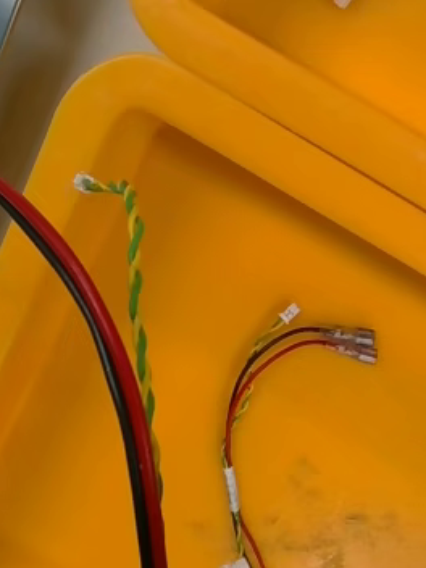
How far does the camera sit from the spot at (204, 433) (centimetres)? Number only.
28.6
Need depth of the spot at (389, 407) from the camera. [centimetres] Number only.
27.4
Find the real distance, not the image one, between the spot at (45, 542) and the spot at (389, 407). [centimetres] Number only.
18.6
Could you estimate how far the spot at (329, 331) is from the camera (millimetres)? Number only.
267
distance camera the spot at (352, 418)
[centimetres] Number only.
27.7
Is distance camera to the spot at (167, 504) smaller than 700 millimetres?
Yes.
